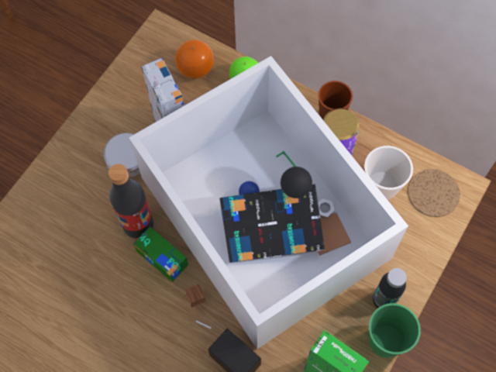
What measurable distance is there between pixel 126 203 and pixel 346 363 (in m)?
0.449

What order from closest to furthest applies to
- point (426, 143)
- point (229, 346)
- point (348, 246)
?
point (229, 346)
point (348, 246)
point (426, 143)

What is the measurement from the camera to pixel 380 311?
4.281ft

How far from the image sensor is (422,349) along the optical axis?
7.295 feet

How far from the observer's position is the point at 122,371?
4.421ft

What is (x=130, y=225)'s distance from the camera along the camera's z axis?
1.388 metres

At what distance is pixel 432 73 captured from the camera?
1.865 meters

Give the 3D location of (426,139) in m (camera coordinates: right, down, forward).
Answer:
(0.493, -0.127, 2.127)

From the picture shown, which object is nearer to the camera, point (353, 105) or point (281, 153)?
point (281, 153)

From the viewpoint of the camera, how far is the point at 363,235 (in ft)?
4.732

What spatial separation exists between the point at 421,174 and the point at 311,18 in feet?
2.095

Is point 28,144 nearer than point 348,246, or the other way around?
point 348,246

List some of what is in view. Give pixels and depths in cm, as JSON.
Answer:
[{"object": "ball", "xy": [296, 182], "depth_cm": 133.7}, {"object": "nut", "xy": [329, 205], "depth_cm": 144.3}]

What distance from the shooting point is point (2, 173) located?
2.465 meters

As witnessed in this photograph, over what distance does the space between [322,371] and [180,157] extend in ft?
1.629

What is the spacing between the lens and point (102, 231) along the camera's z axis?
1.454m

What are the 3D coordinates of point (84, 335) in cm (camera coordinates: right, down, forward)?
(-29.2, 26.7, 137.4)

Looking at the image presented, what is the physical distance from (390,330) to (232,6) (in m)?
1.647
